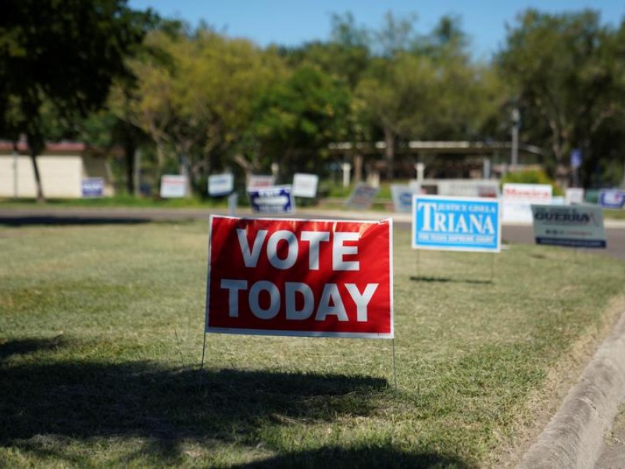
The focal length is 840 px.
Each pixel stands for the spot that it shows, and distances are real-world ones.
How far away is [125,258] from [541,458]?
1125 centimetres

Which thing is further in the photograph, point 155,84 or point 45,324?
point 155,84

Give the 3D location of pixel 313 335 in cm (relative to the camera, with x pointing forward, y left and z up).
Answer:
(592, -1, -71)

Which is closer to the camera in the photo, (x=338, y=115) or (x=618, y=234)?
(x=618, y=234)

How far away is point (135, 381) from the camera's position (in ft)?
20.3

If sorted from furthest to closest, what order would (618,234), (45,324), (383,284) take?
(618,234)
(45,324)
(383,284)

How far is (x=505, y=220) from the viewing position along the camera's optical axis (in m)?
27.6

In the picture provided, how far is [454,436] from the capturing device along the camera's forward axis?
504 centimetres

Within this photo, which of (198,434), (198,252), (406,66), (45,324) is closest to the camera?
(198,434)

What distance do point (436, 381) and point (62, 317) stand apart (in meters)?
4.43

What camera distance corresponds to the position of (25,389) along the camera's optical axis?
589cm

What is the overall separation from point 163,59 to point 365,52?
48.4 m

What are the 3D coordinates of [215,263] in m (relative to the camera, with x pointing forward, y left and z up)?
(6.02, 0.70, -0.21)

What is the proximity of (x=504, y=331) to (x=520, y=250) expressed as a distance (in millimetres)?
10159

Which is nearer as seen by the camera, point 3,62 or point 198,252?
point 198,252

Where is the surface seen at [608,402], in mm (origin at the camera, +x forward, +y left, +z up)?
(6687, -2364, -1346)

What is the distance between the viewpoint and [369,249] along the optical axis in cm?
596

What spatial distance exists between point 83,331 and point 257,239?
3.03m

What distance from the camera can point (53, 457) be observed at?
449cm

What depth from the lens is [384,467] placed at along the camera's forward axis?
445 cm

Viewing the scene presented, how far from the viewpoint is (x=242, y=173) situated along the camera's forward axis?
66.4 metres

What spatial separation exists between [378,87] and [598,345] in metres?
50.1

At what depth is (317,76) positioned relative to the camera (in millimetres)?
44156
